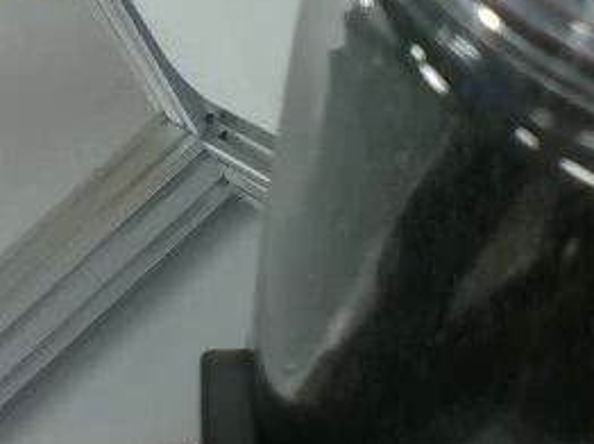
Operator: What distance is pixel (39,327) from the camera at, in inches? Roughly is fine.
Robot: 36 inches
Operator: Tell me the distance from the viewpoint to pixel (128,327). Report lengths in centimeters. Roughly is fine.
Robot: 92 centimeters
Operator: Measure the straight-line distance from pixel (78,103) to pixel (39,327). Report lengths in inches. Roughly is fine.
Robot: 11 inches
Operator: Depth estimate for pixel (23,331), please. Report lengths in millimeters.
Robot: 908 millimeters
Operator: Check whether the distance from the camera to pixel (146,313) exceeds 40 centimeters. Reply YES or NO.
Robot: YES
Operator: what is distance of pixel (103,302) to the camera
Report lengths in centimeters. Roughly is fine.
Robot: 93 centimeters
